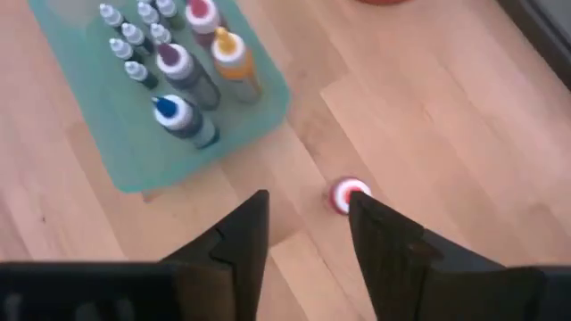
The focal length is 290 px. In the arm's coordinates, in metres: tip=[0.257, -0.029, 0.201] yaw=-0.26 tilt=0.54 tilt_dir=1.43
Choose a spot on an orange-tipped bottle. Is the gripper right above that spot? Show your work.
Orange-tipped bottle: pixel (233, 56)
Where the gripper would land: (308, 212)
Offset right in the image ≈ -0.062 m
Offset up in the image ≈ 0.126 m
Image right, in the arm's axes = (cos(yaw), sin(yaw)) = (cos(-0.26), sin(-0.26)) = (0.966, -0.257)
Image up, in the arm's axes = (-sin(yaw), cos(yaw)) = (0.257, 0.966)
Move = offset right × image right + offset up × image up = -0.062 × (0.966, -0.257) + 0.126 × (0.257, 0.966) = (-0.028, 0.138) m
Goal = tip + move = (0.257, -0.029) + (-0.028, 0.138) = (0.229, 0.109) m
Distance to move = √((-0.028)² + 0.138²) = 0.141 m
Lined up (within 0.02 m)? 0.141 ≥ 0.02, so no
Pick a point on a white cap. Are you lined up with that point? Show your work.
White cap: pixel (121, 48)
Where the gripper would land: (308, 212)
Offset right in the image ≈ -0.199 m
Offset up in the image ≈ 0.174 m
Image right, in the arm's axes = (cos(yaw), sin(yaw)) = (cos(-0.26), sin(-0.26)) = (0.966, -0.257)
Image up, in the arm's axes = (-sin(yaw), cos(yaw)) = (0.257, 0.966)
Move = offset right × image right + offset up × image up = -0.199 × (0.966, -0.257) + 0.174 × (0.257, 0.966) = (-0.148, 0.219) m
Goal = tip + move = (0.257, -0.029) + (-0.148, 0.219) = (0.109, 0.190) m
Distance to move = √((-0.148)² + 0.219²) = 0.264 m
Lined up (within 0.02 m)? 0.264 ≥ 0.02, so no
